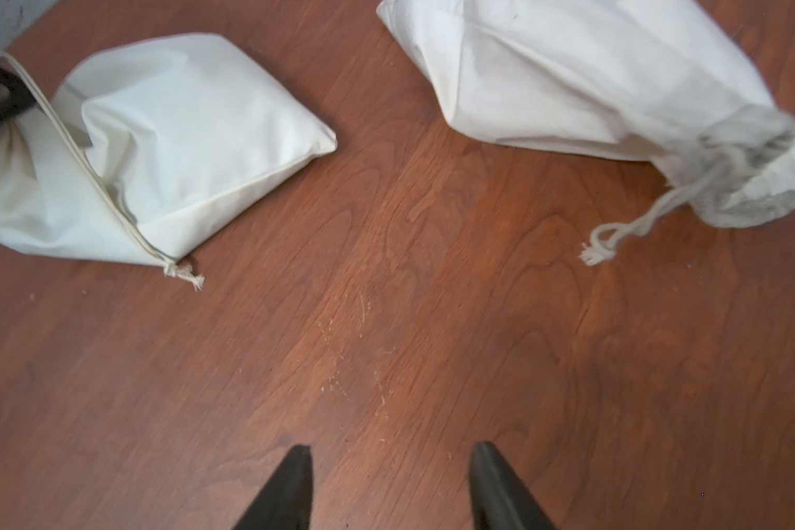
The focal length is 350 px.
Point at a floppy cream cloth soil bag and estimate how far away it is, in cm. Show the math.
Position in the image: (173, 132)
Edge pixels: (109, 260), (154, 39)
Size in pixels = √((154 - 109)² + (260 - 39)²) = 226 px
Actual size ≈ 15.6 cm
Distance from the camera = focal length · actual size / size in pixels = 350 · 15.6 / 226 = 24.2 cm
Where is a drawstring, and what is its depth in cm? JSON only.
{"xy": [177, 269], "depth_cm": 25.8}
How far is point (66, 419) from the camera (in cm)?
23.3
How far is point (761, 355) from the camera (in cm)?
18.3
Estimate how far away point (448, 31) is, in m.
0.238
